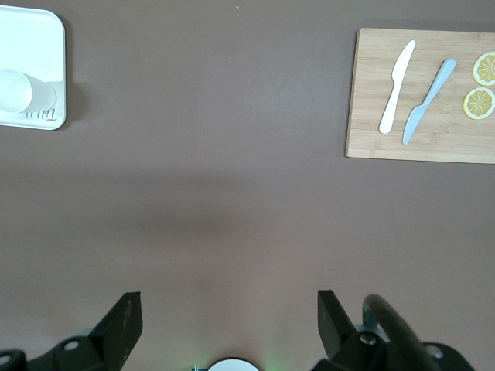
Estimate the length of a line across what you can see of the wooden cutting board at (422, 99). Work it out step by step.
Physical size ≈ 24.0 cm
Opposite edges: (420, 160), (425, 31)
Apparent size = √((425 − 420)² + (160 − 31)²) = 129 px
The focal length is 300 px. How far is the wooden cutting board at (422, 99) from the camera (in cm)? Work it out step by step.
Depth = focal length × physical size / apparent size = 300 × 24.0 / 129 = 55.8 cm
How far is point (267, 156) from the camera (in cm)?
60.6
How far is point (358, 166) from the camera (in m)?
0.606
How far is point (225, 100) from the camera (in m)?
0.589
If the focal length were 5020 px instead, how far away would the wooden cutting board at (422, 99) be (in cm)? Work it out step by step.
Depth = focal length × physical size / apparent size = 5020 × 24.0 / 129 = 934.0 cm
